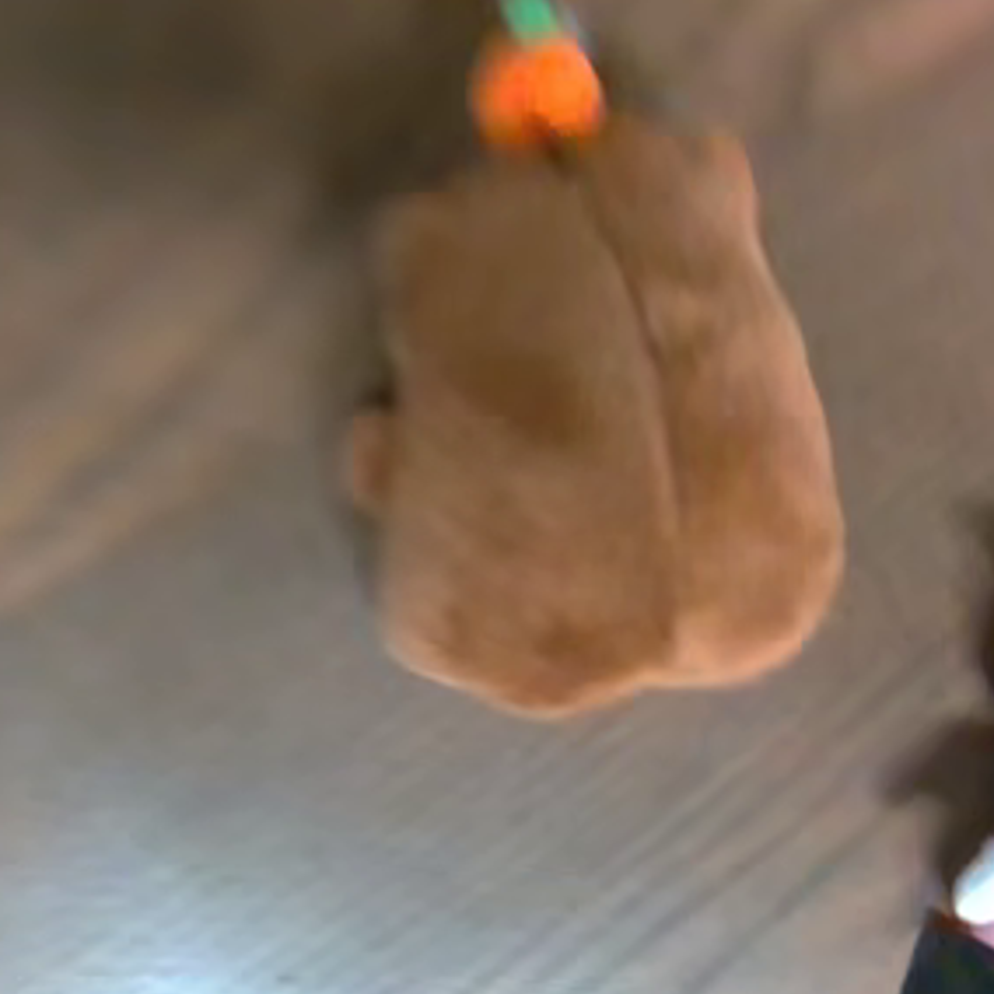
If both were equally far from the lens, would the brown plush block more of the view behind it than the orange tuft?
Yes

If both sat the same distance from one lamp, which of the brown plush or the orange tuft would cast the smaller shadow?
The orange tuft

